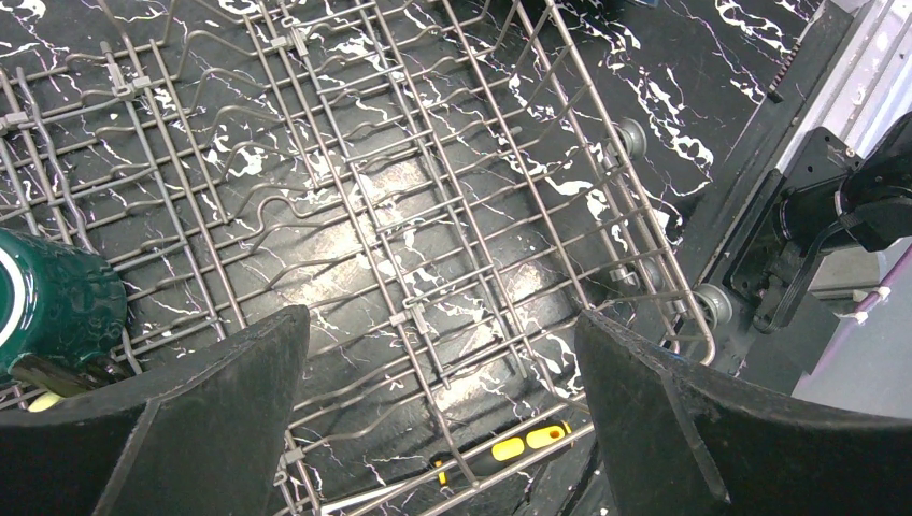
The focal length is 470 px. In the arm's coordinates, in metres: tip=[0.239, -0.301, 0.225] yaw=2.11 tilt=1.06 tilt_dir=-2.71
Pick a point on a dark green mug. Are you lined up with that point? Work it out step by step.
Dark green mug: pixel (61, 287)
Spot straight below the gripper: (388, 332)
Gap right in the picture: about -0.178 m
Gap up in the picture: about 0.019 m
Picture right, in the arm's axes = (cos(yaw), sin(yaw)) = (cos(2.11), sin(2.11)) = (-0.513, 0.858)
Picture up, in the arm's axes = (-sin(yaw), cos(yaw)) = (-0.858, -0.513)
Move = gap right * picture right + gap up * picture up = -0.178 * (-0.513, 0.858) + 0.019 * (-0.858, -0.513) = (0.075, -0.162) m
Goal = tip + move = (0.239, -0.301) + (0.075, -0.162) = (0.314, -0.463) m
Length of the move = sqrt(0.075^2 + (-0.162)^2) = 0.179 m
Lined up (within 0.02 m)? 0.179 >= 0.02, so no
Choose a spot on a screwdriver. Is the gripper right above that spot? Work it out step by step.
Screwdriver: pixel (485, 461)
Spot straight below the gripper: (388, 332)
Gap right in the picture: about 0.068 m
Gap up in the picture: about -0.091 m
Picture right, in the arm's axes = (cos(yaw), sin(yaw)) = (cos(2.11), sin(2.11)) = (-0.513, 0.858)
Picture up, in the arm's axes = (-sin(yaw), cos(yaw)) = (-0.858, -0.513)
Move = gap right * picture right + gap up * picture up = 0.068 * (-0.513, 0.858) + (-0.091) * (-0.858, -0.513) = (0.043, 0.105) m
Goal = tip + move = (0.239, -0.301) + (0.043, 0.105) = (0.282, -0.196) m
Length of the move = sqrt(0.043^2 + 0.105^2) = 0.113 m
Lined up (within 0.02 m)? 0.113 >= 0.02, so no
